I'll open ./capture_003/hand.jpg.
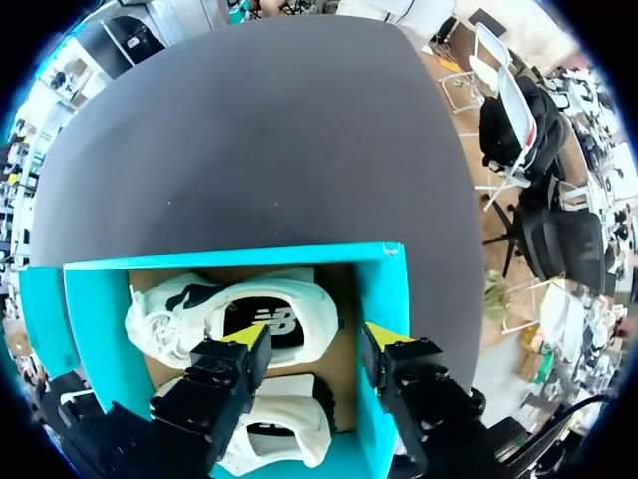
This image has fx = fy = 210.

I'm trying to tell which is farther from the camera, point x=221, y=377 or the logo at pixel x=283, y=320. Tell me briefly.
The logo at pixel x=283, y=320 is deeper.
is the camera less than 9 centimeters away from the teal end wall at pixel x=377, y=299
no
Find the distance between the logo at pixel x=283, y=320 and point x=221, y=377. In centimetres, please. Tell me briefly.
My estimate is 14.6 centimeters.
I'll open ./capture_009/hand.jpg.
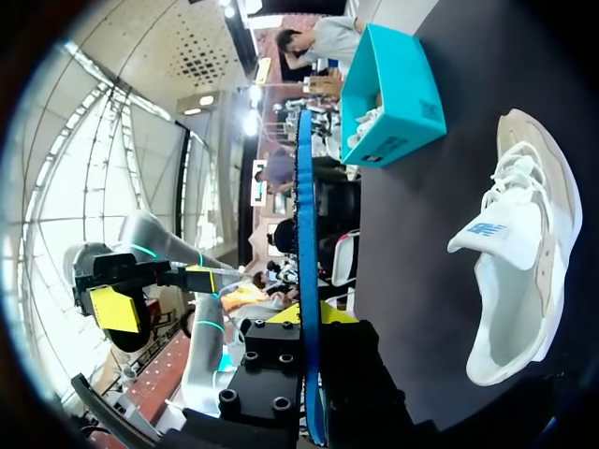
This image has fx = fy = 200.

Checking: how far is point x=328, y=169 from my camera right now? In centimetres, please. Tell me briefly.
It's about 263.1 centimeters away.
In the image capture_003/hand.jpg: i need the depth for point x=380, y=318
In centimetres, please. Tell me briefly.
About 15.9 centimeters from the camera.
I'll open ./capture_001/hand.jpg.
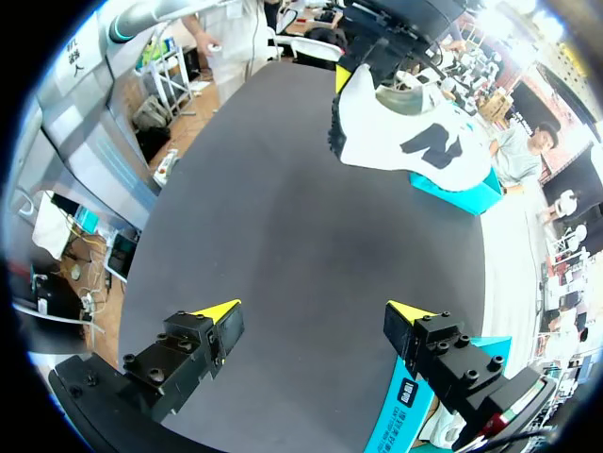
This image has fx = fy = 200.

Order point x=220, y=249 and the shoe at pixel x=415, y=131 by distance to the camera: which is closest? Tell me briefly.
The shoe at pixel x=415, y=131 is closer.
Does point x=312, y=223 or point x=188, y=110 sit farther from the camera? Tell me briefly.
Point x=188, y=110 is more distant.
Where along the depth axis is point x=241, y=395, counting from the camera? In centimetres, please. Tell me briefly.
27.4 centimeters.
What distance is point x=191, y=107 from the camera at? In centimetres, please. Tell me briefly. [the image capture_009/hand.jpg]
Close to 481.1 centimeters.
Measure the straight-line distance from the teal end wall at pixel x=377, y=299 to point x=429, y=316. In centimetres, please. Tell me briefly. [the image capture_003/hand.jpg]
I'd say 15.8 centimeters.
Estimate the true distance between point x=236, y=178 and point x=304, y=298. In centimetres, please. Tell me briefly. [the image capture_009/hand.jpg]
Close to 698.5 centimeters.
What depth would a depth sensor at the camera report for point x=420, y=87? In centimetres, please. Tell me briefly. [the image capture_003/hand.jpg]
It's 29.3 centimeters away.
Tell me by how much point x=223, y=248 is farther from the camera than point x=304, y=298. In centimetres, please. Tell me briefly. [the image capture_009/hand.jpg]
688.6 centimeters behind.
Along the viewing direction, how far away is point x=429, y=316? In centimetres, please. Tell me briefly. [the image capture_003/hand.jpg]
26.3 centimeters or so.
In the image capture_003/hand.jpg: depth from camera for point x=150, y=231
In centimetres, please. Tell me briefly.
25.4 centimeters from the camera.
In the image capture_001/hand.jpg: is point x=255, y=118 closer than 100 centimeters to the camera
yes
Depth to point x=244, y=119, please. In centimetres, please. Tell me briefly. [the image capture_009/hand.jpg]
The camera is 539.9 centimeters from point x=244, y=119.
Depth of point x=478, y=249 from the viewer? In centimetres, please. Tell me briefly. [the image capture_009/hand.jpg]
Its depth is about 8.5 centimeters.
